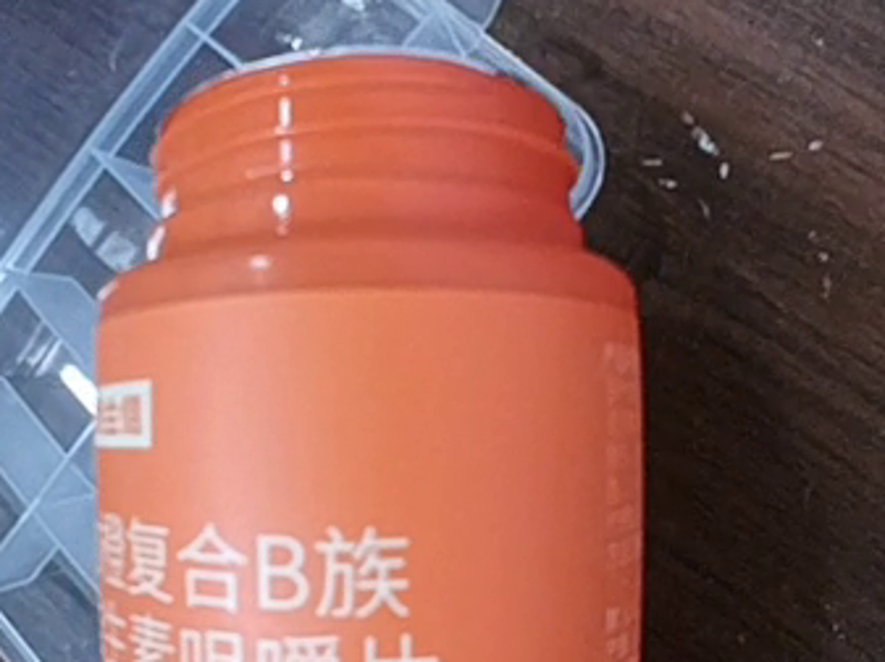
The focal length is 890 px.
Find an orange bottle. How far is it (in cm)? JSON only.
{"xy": [366, 421], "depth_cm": 6.0}
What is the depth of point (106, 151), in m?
0.154
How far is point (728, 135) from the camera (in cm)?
12.3
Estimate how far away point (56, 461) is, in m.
0.158
